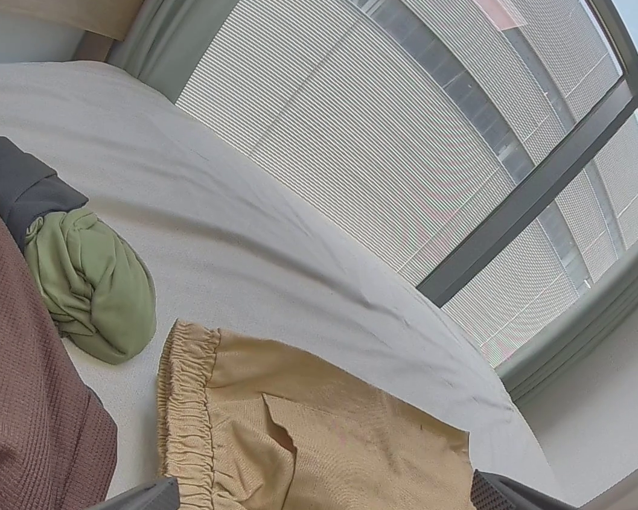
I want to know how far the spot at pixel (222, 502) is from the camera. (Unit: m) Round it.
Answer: About 0.12 m
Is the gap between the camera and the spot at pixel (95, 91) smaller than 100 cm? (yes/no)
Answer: Yes
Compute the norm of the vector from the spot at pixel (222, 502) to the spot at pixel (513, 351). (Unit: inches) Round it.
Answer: About 77 in
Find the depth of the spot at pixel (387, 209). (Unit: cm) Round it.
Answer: About 131 cm
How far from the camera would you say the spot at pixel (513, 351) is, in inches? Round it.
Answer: About 63 in
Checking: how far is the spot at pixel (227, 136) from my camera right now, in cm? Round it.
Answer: About 111 cm
